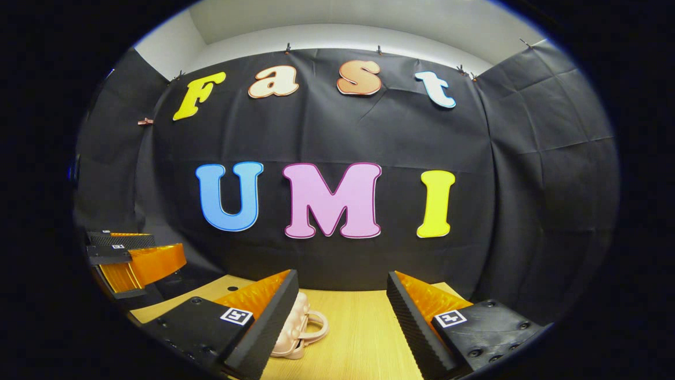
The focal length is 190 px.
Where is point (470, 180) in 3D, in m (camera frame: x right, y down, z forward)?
(0.588, -0.049, 0.672)

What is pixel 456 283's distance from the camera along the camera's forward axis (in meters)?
0.681

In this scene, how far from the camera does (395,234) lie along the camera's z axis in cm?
67.0

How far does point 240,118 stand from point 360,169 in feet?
1.812

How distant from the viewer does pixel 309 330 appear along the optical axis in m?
0.428

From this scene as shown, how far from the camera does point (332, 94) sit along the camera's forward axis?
27.27 inches

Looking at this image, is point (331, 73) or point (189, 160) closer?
point (189, 160)

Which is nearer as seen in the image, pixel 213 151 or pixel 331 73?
pixel 213 151

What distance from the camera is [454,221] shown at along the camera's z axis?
0.669 metres

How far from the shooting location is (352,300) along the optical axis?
0.655m

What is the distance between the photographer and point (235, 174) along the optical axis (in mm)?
644

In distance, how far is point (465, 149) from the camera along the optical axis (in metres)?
0.679

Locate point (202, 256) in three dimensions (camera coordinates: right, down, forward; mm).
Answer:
(-658, 361, 661)

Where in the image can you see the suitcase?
(298, 325)

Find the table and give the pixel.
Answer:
(353, 343)

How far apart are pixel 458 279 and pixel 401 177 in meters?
0.669

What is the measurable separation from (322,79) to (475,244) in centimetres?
113.3

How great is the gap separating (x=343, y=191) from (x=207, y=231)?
639mm
